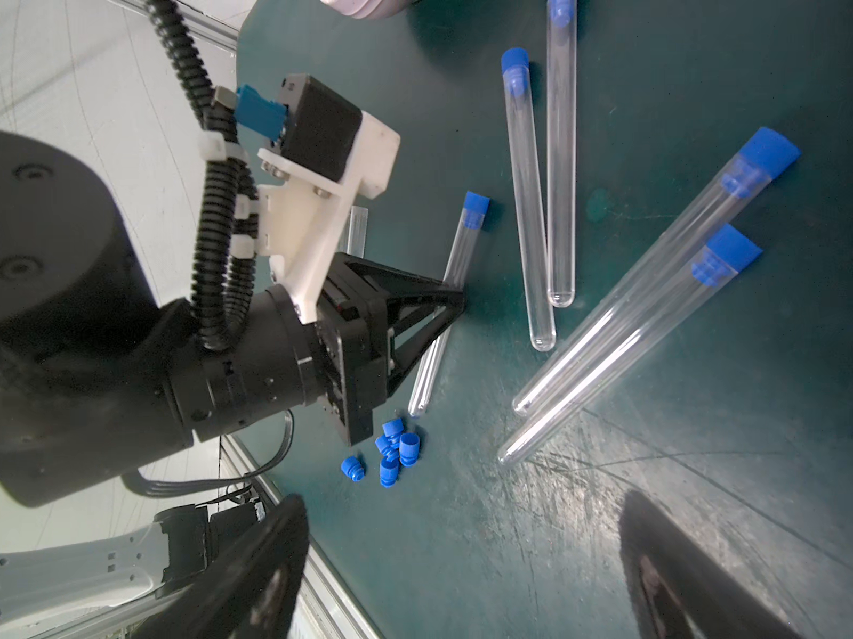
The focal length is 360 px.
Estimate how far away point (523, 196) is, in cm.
21.8
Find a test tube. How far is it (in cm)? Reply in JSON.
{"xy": [515, 58], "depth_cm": 21.4}
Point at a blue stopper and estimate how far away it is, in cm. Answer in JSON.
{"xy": [408, 440], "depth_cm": 28.1}
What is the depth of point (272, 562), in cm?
8.4
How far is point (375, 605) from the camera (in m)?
0.323
